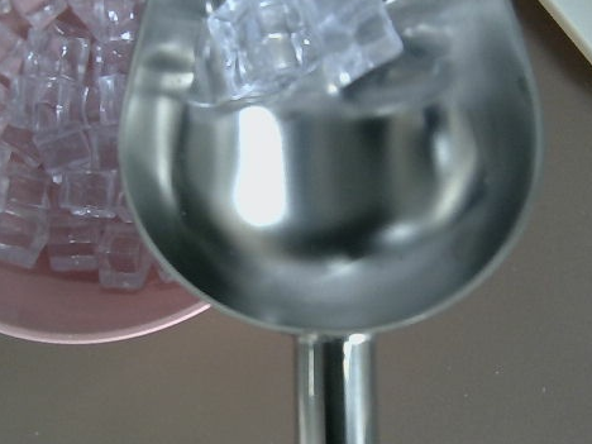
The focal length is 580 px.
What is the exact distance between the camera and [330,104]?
0.143 m

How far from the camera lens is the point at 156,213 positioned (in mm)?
134

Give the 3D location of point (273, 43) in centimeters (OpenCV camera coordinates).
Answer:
(-0.5, -4.3, 14.2)

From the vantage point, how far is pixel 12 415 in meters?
0.295

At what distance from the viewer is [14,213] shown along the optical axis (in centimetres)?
26.4

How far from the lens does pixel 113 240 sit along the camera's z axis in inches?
10.72

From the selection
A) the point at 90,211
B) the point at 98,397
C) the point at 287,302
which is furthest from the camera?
the point at 98,397

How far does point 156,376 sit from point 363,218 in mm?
194

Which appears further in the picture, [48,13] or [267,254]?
[48,13]

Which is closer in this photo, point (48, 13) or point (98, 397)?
point (48, 13)

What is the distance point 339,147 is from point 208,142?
0.103 feet

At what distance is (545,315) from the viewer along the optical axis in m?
0.290

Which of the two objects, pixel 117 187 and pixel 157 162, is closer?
pixel 157 162

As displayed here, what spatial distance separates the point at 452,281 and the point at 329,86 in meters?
0.055

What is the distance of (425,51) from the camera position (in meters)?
0.148

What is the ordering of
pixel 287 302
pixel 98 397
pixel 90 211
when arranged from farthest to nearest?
1. pixel 98 397
2. pixel 90 211
3. pixel 287 302

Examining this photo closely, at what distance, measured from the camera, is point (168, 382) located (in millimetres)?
293

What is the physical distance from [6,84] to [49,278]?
0.093 meters

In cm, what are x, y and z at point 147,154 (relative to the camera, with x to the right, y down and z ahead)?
(-3.5, -1.6, 13.6)

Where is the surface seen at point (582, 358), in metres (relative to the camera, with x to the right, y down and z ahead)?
(0.139, 0.066, 0.285)

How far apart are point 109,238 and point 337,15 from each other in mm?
172

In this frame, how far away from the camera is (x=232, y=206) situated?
138 mm

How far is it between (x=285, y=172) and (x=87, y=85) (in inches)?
6.92
